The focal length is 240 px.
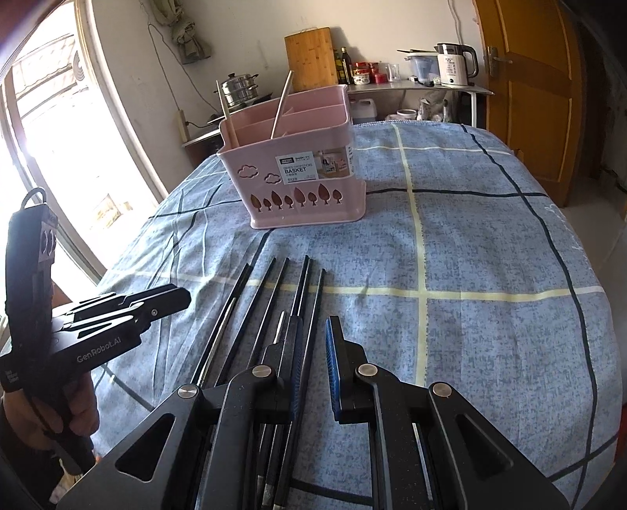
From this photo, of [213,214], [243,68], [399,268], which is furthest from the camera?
[243,68]

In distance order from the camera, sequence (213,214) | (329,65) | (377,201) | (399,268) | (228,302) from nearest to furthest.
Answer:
(399,268) → (228,302) → (377,201) → (213,214) → (329,65)

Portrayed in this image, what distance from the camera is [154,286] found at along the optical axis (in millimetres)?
277

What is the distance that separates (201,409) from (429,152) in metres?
0.43

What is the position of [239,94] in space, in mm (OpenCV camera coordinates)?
(-433, -1016, 1144)

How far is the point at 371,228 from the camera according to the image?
24.3 cm

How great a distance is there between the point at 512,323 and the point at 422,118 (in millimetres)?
1451

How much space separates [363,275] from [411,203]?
0.385 ft

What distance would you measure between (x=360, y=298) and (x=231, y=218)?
23.2cm

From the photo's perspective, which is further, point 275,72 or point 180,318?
point 275,72

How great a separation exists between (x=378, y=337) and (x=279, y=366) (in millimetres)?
102

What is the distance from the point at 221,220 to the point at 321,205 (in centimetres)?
16.2

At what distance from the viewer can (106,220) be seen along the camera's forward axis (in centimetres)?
285.5

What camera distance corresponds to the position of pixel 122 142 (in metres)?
0.97

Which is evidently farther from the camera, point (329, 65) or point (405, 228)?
point (329, 65)

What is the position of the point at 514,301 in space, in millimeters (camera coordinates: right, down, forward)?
(165, 31, 143)

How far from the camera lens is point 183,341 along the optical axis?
0.671 feet

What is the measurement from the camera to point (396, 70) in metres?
1.03

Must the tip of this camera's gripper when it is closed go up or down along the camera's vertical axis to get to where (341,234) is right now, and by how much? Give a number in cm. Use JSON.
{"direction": "up", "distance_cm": 6.7}

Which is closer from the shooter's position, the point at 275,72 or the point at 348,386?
the point at 348,386

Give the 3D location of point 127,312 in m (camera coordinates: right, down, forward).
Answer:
(-0.126, 0.033, 0.127)

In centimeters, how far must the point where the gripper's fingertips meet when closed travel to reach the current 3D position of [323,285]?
8.5

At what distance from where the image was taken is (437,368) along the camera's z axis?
13.5 cm

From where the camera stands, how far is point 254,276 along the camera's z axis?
0.24 meters

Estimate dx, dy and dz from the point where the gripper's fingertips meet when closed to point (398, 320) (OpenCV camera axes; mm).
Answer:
(64, 6, 39)

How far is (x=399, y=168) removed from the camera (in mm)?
320

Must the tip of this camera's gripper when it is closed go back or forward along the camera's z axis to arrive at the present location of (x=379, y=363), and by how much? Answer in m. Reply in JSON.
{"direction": "forward", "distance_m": 0.021}
